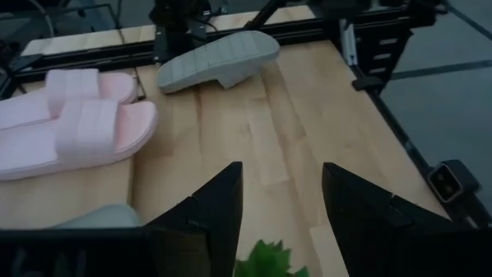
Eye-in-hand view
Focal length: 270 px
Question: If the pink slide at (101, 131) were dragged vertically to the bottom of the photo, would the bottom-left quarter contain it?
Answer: Yes

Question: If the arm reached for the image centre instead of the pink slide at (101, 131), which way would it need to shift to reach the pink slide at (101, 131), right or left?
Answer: Left

